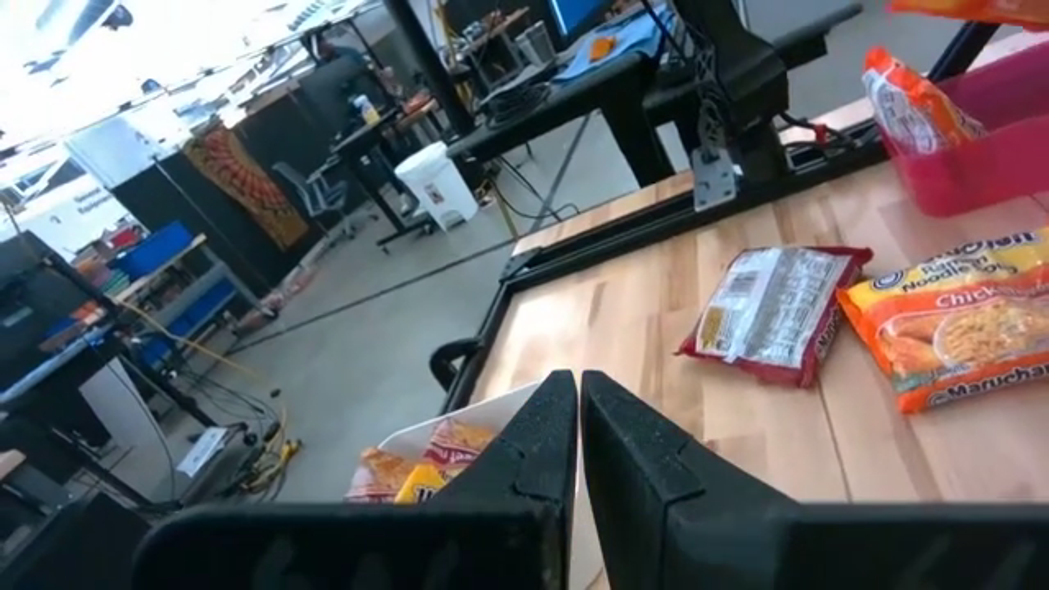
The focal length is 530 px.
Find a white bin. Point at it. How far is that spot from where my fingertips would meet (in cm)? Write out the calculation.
Where the fingertips would meet: pixel (578, 392), depth ≈ 11.0 cm
White bin: pixel (428, 171), depth ≈ 419.8 cm
Forward = object depth - fingertip depth = 419.8 - 11.0 = 408.8 cm
Right of the fingertips ≈ -80.4 cm
Down from the fingertips ≈ -103.7 cm
Straight-line distance = √(forward² + right² + down²) = √(408.8² + (-80.4)² + (-103.7)²) = 429.3 cm
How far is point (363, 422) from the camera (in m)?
2.64
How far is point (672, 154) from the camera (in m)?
1.09
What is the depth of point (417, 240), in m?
4.72
